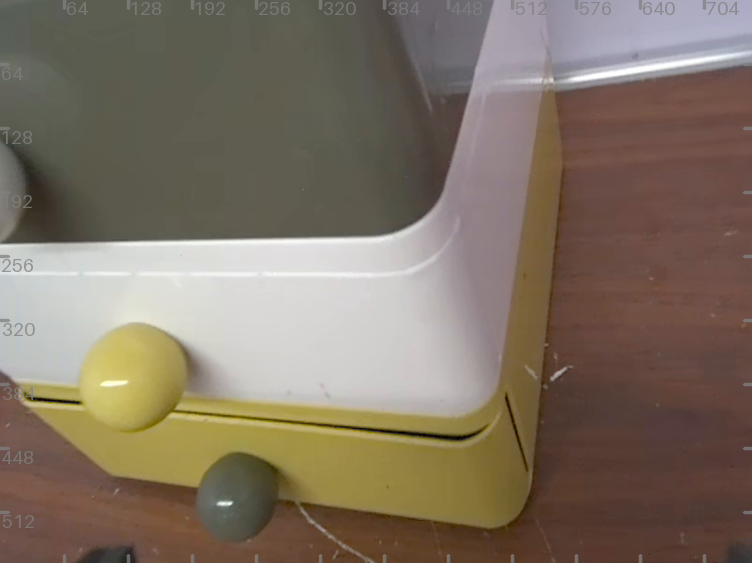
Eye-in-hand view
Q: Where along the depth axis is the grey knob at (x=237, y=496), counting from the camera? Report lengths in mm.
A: I'd estimate 222 mm.
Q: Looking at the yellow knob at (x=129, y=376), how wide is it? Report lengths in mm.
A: Looks like 29 mm.
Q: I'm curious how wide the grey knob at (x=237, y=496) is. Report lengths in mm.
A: Somewhere near 28 mm.
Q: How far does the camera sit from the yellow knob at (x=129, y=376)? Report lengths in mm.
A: Its depth is about 176 mm.
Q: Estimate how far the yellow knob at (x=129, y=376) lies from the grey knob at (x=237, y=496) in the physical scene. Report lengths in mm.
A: roughly 70 mm
